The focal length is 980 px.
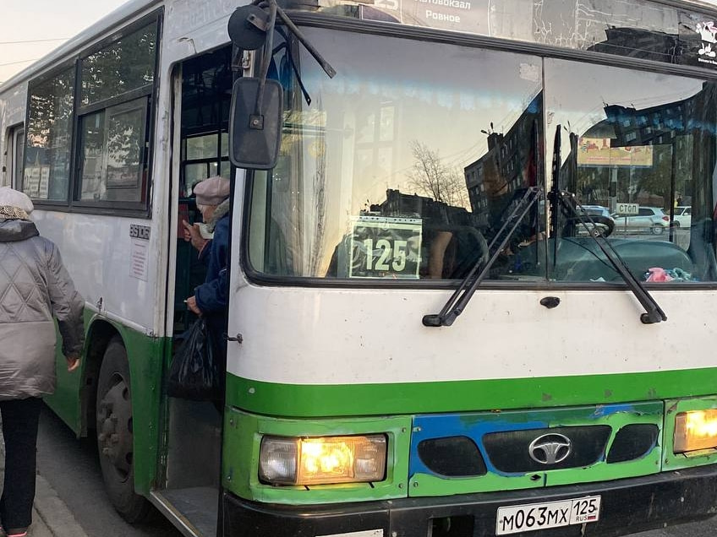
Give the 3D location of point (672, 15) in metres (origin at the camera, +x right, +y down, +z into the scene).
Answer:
(1.42, -1.15, 4.51)

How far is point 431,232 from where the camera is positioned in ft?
12.7

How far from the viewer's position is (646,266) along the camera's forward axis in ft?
14.3

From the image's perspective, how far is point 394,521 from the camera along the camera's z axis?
3637mm

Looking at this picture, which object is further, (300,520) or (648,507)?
(648,507)

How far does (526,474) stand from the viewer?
3.96 metres

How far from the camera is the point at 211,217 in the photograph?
4832 millimetres

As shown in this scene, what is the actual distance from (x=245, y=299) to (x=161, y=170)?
1380 mm

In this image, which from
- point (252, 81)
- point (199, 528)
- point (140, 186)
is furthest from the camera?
point (140, 186)

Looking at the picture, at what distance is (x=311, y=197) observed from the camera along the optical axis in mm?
3691

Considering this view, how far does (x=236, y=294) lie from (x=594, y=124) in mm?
1692

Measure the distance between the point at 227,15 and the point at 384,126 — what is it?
3.17 feet

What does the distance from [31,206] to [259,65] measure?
5.41ft

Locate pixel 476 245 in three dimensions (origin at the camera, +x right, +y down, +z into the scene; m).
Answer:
(0.47, -0.09, 3.92)

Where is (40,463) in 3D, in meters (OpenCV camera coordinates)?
(-2.16, 1.33, 6.53)

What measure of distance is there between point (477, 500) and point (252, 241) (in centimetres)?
133

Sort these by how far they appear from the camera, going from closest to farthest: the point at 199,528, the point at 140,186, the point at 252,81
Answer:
the point at 252,81 < the point at 199,528 < the point at 140,186

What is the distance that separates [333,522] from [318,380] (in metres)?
0.52

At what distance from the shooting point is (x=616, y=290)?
4.18 m

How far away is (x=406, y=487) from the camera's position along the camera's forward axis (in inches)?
148

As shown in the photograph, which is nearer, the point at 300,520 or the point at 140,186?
the point at 300,520

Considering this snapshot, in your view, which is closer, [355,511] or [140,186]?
[355,511]

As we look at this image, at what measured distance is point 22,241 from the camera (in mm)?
4642
